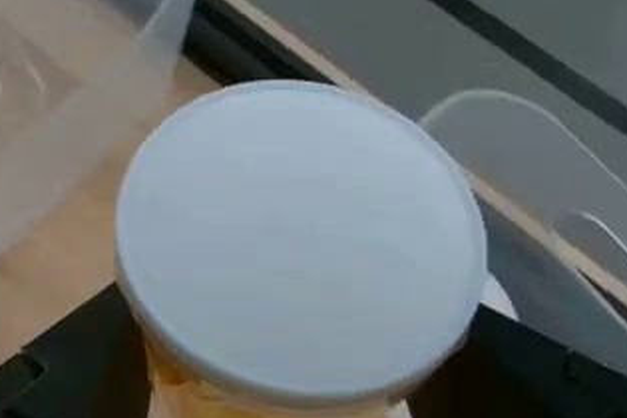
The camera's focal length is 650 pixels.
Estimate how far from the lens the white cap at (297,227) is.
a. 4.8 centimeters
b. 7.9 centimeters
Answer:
b. 7.9 centimeters
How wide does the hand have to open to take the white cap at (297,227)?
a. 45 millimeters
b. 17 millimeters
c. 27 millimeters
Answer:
a. 45 millimeters
